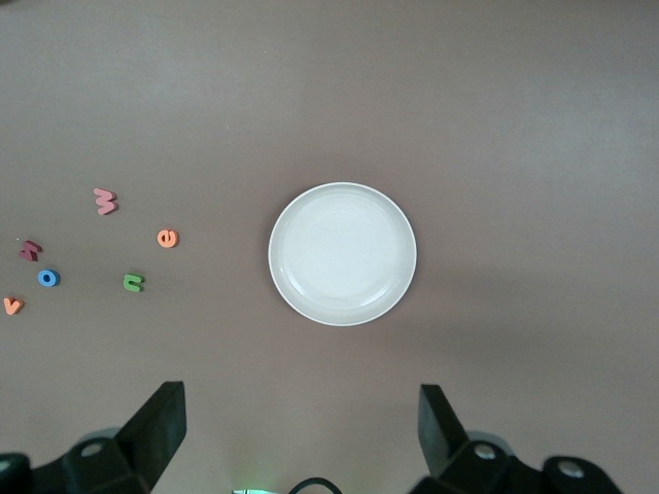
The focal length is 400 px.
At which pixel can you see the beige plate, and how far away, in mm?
[342,254], 555 mm

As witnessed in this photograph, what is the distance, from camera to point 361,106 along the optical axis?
514mm

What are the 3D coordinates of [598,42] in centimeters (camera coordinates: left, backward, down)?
(-33.3, -49.3, -25.8)

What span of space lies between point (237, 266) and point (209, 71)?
259mm

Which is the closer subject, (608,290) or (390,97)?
(390,97)

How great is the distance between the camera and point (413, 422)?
615 mm

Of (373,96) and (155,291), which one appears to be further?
(155,291)

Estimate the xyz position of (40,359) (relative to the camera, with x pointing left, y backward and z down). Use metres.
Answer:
(0.445, -0.603, 0.170)

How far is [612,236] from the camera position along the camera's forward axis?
547mm

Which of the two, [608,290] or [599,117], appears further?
[608,290]

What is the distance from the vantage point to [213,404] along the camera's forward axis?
2.024 ft

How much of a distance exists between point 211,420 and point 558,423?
0.539 metres

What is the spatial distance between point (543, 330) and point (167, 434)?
577 mm

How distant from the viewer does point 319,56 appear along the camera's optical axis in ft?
1.646

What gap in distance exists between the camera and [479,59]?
50.0cm

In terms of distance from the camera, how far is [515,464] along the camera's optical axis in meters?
0.103

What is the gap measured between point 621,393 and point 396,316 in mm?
365

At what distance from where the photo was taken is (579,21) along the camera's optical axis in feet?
1.603
